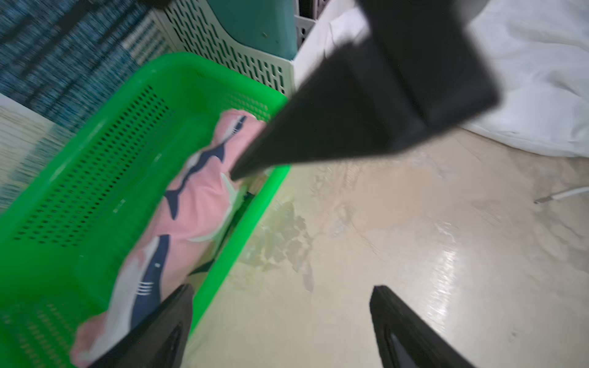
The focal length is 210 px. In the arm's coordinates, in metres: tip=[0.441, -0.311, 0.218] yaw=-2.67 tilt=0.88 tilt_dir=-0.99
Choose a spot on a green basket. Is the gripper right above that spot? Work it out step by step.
Green basket: pixel (72, 226)
Going straight down, the gripper lands at: (307, 281)
Offset right in the image ≈ -0.321 m
Offset up in the image ≈ 0.067 m
Image right, in the arm's axes = (cos(yaw), sin(yaw)) = (cos(-2.67), sin(-2.67)) = (-0.891, -0.454)
Image up, in the arm's axes = (-sin(yaw), cos(yaw)) = (0.454, -0.891)
Move = offset right · image right + offset up · image up = -0.321 · (-0.891, -0.454) + 0.067 · (0.454, -0.891) = (0.316, 0.086) m
Goal = tip + move = (0.441, -0.311) + (0.316, 0.086) = (0.757, -0.225) m
Distance to move = √(0.316² + 0.086²) = 0.327 m
Lined up (within 0.02 m)? 0.327 ≥ 0.02, so no
